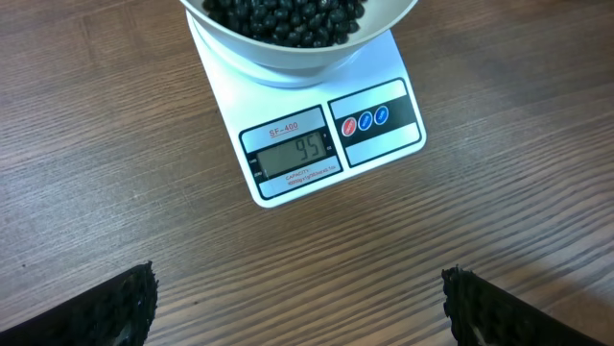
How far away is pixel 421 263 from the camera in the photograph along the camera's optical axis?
0.27 m

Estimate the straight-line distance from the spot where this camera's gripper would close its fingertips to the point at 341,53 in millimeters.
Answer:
127

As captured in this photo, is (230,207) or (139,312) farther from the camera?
(230,207)

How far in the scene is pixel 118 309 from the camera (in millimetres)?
77

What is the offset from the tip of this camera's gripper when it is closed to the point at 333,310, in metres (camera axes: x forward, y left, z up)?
(0.159, -0.022, -0.079)

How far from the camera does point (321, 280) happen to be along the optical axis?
255 mm

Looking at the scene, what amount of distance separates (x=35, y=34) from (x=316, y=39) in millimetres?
217

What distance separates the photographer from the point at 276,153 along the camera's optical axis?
23.7cm

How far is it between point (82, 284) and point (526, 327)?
0.28 meters

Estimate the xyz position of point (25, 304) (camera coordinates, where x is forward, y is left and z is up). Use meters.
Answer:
(0.224, 0.205, -0.094)

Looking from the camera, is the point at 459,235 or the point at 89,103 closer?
the point at 89,103

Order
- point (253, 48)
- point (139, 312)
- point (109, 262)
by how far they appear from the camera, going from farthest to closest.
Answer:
1. point (109, 262)
2. point (253, 48)
3. point (139, 312)

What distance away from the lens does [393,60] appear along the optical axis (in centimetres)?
25.2

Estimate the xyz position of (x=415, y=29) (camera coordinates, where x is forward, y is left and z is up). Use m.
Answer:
(0.283, -0.099, 0.132)

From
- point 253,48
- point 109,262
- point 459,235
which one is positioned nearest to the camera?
point 253,48

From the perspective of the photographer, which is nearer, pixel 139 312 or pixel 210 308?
pixel 139 312

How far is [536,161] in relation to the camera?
0.954 ft

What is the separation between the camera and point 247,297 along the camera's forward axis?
0.807 feet

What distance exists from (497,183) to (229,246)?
0.24 meters

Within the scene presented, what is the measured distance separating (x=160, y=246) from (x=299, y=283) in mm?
113

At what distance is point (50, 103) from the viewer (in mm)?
236

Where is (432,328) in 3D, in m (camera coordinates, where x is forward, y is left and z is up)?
(0.265, -0.107, -0.132)

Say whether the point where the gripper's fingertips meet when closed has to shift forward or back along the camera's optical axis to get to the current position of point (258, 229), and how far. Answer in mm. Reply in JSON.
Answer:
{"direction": "forward", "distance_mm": 156}

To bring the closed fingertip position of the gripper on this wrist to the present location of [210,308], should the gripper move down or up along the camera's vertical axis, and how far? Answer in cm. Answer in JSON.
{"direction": "down", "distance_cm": 7.1}

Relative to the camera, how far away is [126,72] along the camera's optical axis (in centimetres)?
24.5

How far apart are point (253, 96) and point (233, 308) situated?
0.17 m

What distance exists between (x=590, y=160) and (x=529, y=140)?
0.225 ft
